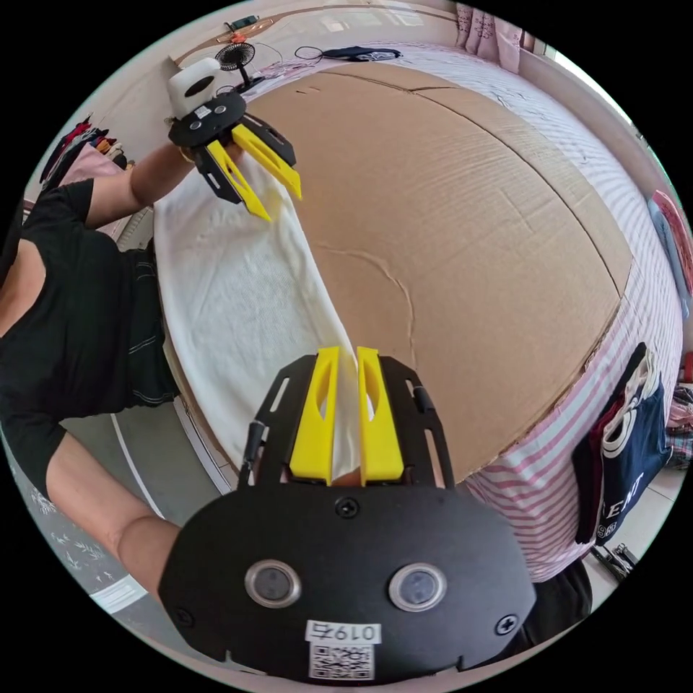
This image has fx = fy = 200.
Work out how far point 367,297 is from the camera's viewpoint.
11 inches
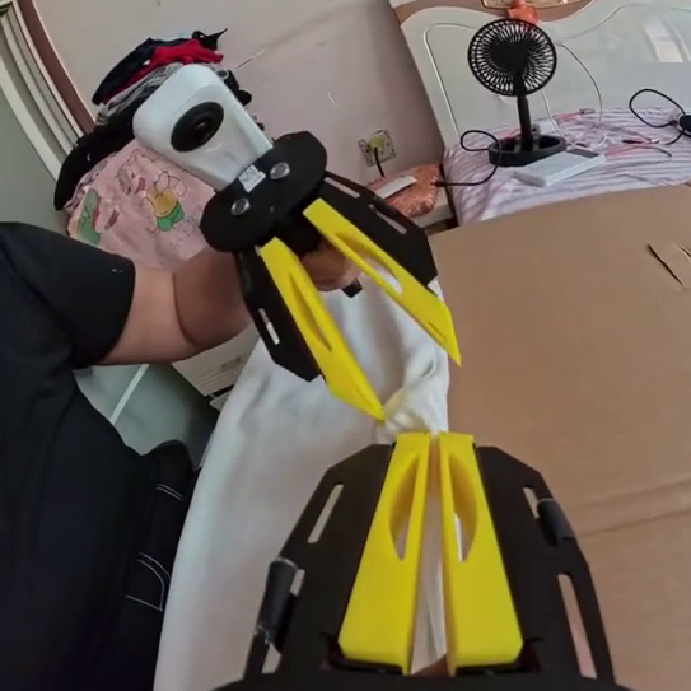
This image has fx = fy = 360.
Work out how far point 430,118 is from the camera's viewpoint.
56 inches
